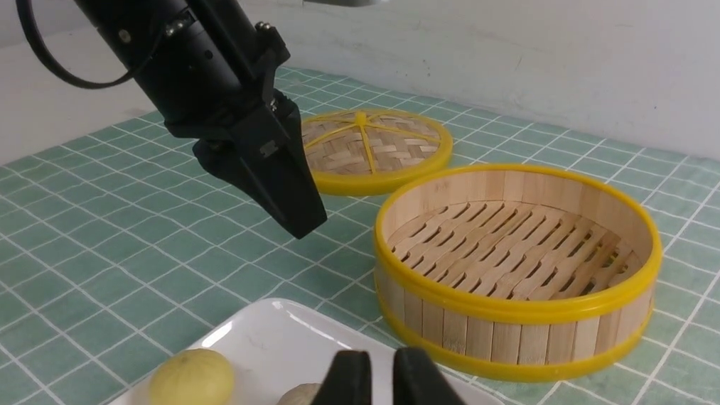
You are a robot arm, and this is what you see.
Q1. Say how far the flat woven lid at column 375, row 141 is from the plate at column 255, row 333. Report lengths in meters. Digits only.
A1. 0.334

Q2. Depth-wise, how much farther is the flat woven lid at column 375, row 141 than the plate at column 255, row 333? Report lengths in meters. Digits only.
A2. 0.265

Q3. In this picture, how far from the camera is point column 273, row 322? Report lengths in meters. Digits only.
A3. 0.512

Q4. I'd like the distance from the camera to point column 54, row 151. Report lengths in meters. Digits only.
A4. 0.902

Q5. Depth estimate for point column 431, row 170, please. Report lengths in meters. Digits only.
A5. 0.723

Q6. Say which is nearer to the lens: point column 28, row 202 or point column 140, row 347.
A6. point column 140, row 347

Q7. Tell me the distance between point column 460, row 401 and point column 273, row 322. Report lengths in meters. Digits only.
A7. 0.431

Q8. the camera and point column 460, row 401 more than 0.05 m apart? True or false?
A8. true

